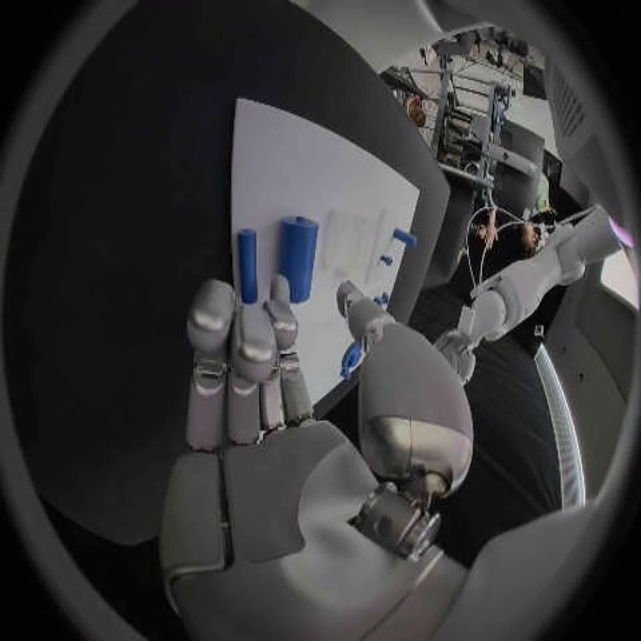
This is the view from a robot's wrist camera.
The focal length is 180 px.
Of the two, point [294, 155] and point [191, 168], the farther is point [294, 155].
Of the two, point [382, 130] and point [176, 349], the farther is point [382, 130].
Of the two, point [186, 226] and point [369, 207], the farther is point [369, 207].
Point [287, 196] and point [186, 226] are 9 cm apart.
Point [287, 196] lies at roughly 15 cm from the camera.
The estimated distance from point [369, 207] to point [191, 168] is 22 cm.
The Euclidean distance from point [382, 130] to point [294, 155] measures 16 cm.
